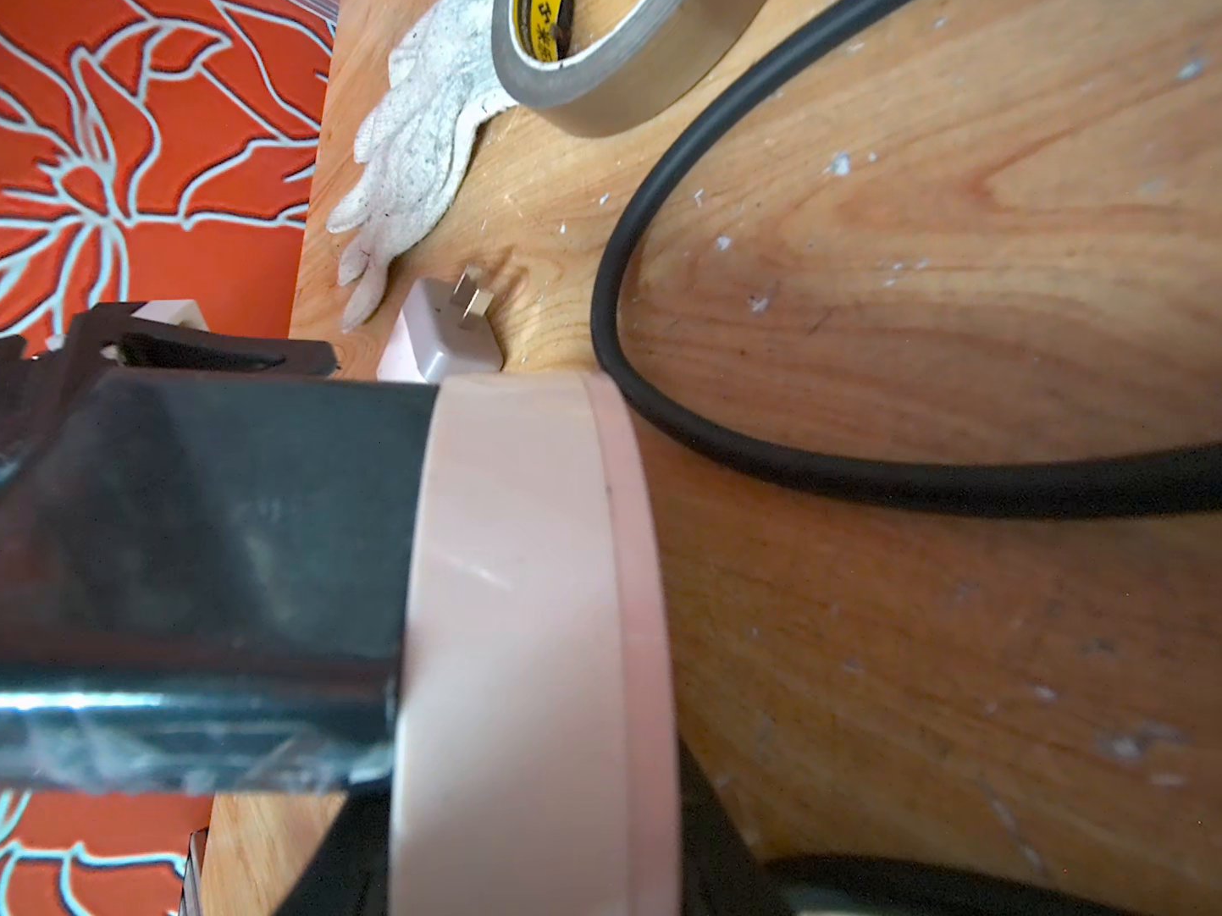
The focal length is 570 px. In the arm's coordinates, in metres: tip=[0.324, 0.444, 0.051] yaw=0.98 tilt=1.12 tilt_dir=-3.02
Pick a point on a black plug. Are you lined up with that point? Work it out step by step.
Black plug: pixel (157, 569)
Where the gripper would land if lowered straight down: (532, 720)
Gap right in the image ≈ -0.008 m
Gap up in the image ≈ 0.022 m
Image right, in the arm's axes = (cos(yaw), sin(yaw)) = (cos(0.98), sin(0.98)) = (0.557, 0.830)
Image up, in the arm's axes = (-sin(yaw), cos(yaw)) = (-0.830, 0.557)
Move = gap right × image right + gap up × image up = -0.008 × (0.557, 0.830) + 0.022 × (-0.830, 0.557) = (-0.023, 0.006) m
Goal = tip + move = (0.324, 0.444) + (-0.023, 0.006) = (0.301, 0.450) m
Length of the move = √((-0.023)² + 0.006²) = 0.024 m
Lined up (within 0.02 m)? 0.024 ≥ 0.02, so no
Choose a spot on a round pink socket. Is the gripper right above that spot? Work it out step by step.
Round pink socket: pixel (524, 559)
Where the gripper would land if lowered straight down: (532, 720)
Gap right in the image ≈ 0.023 m
Gap up in the image ≈ 0.024 m
Image right, in the arm's axes = (cos(yaw), sin(yaw)) = (cos(0.98), sin(0.98)) = (0.557, 0.830)
Image up, in the arm's axes = (-sin(yaw), cos(yaw)) = (-0.830, 0.557)
Move = gap right × image right + gap up × image up = 0.023 × (0.557, 0.830) + 0.024 × (-0.830, 0.557) = (-0.007, 0.032) m
Goal = tip + move = (0.324, 0.444) + (-0.007, 0.032) = (0.317, 0.476) m
Length of the move = √((-0.007)² + 0.032²) = 0.033 m
Lined up (within 0.02 m)? 0.033 ≥ 0.02, so no
